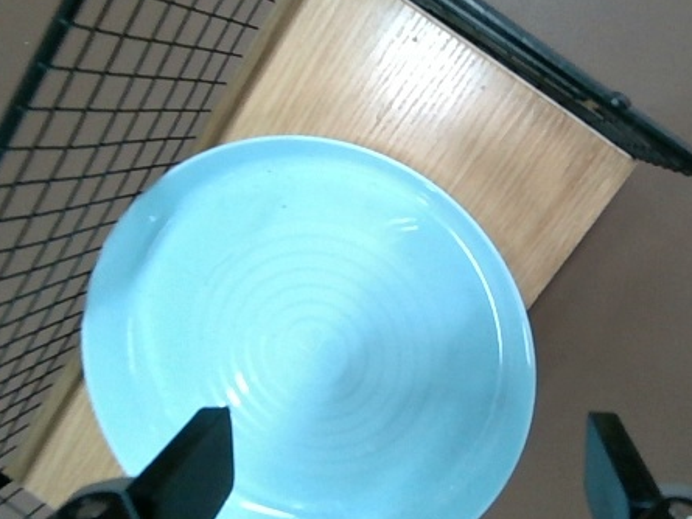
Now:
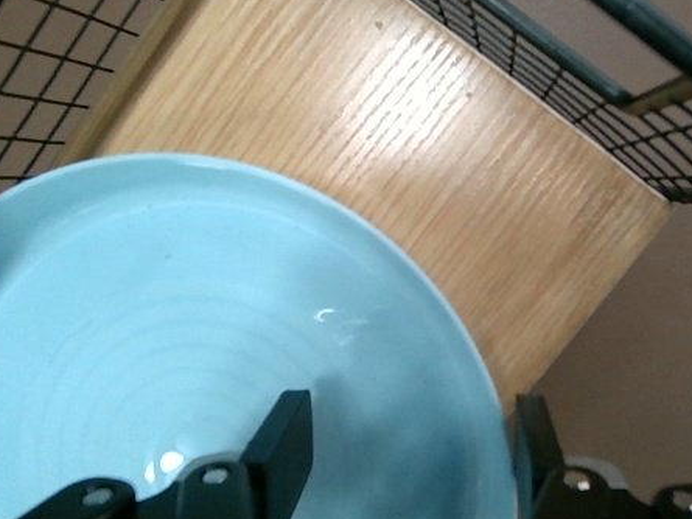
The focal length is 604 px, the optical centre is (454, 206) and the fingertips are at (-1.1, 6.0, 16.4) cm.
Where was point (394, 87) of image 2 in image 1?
[428, 84]
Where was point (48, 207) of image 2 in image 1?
[197, 183]
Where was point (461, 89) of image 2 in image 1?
[476, 83]
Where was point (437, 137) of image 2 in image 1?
[462, 118]
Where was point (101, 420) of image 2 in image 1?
[244, 327]
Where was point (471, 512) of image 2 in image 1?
[500, 379]
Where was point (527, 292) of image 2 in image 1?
[532, 228]
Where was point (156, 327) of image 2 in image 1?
[274, 261]
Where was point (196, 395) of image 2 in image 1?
[309, 303]
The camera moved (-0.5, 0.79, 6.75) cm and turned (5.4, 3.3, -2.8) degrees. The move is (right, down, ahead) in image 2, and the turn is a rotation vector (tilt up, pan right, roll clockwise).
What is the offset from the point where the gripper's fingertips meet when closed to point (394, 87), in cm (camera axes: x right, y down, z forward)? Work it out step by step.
Match in image 1: (428, 84)
Lens distortion: small
Corrected for the turn = (428, 84) rotated by (-5.4, -3.3, 2.8) degrees = (398, 140)
Disparity in y = 140 - 87 = 53 px
Pixels from centre = 140 - 206 = -66 px
Depth = (focal length · move down - pixels from centre · move ahead) / disparity = (604 · 0.79 - (-66) · 6.75) / 53 = (477.16 - (-445.5)) / 53 = 922.66 / 53 = 17.4 cm
Right of the camera = (x - centre x) · depth / focal length = (394 - 454) · 17.4 / 604 = -1.7 cm
Down from the camera = (y - centre y) · depth / focal length = (87 - 206) · 17.4 / 604 = -3.4 cm
From the fingertips = (right, down, depth) - fingertips = (-1.7, -3.4, 17.4) - (-1.1, 6.0, 16.4) = (-0.6, -9.4, 1.0) cm
Between the fingers? no
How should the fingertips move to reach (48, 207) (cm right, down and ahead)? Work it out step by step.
Match in image 1: (197, 183)
Lens distortion: small
Corrected for the turn = (197, 183) rotated by (-5.4, -3.3, 2.8) degrees = (155, 226)
Disparity in x = 155 - 48 = 107 px
Pixels from centre = 155 - 454 = -299 px
Depth = (focal length · move right - pixels from centre · move ahead) / disparity = (604 · (-0.5) - (-299) · 6.75) / 107 = (-302 - (-2018.25)) / 107 = 1716.25 / 107 = 16.0 cm
Right of the camera ≈ -10.9 cm
Down from the camera ≈ 0.0 cm
From the fingertips = (right, down, depth) - fingertips = (-10.9, 0.0, 16.0) - (-1.1, 6.0, 16.4) = (-9.8, -6.0, -0.4) cm
Between the fingers? no
